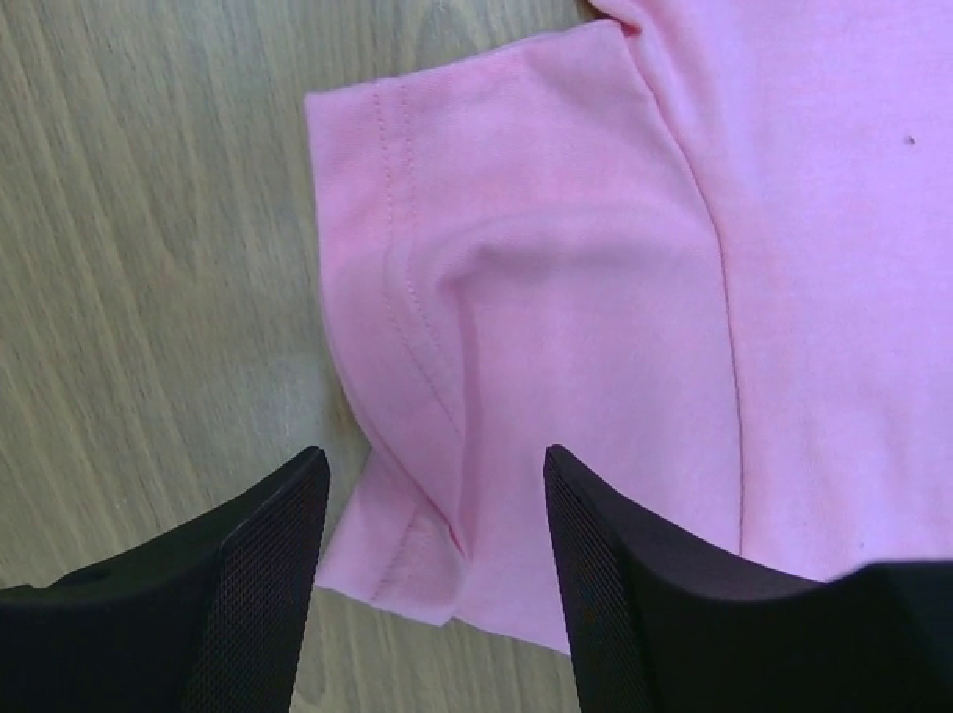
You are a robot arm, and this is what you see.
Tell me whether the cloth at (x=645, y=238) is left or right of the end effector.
Right
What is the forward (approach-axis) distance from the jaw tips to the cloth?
5 cm
